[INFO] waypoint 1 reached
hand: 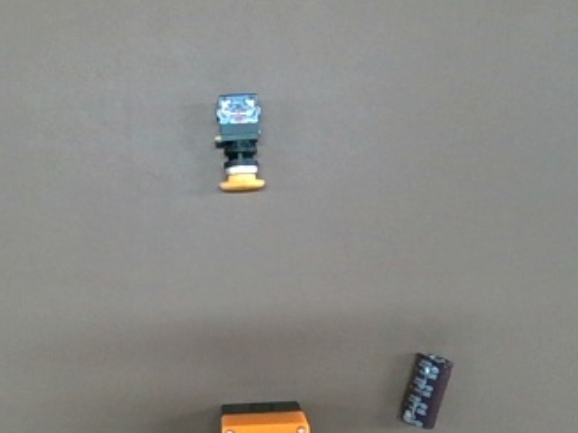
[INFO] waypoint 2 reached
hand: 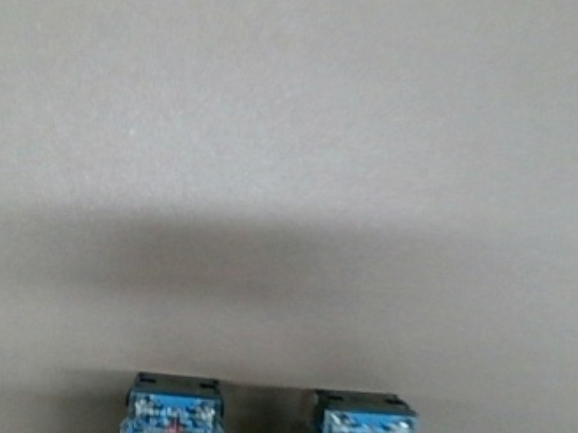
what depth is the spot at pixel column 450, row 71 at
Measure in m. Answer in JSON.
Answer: {"result_m": 0.270}
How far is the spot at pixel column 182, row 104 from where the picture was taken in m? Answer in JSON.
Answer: {"result_m": 0.259}
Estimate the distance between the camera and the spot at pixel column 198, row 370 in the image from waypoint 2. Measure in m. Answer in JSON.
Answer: {"result_m": 0.265}
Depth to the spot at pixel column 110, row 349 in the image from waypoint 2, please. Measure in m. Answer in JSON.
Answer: {"result_m": 0.260}
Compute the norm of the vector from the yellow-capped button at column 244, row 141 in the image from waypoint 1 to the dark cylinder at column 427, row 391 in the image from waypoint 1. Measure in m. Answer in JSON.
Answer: {"result_m": 0.270}
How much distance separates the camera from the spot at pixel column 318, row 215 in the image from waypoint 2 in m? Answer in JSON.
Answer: {"result_m": 0.267}
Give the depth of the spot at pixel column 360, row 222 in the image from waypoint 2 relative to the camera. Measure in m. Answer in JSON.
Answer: {"result_m": 0.269}
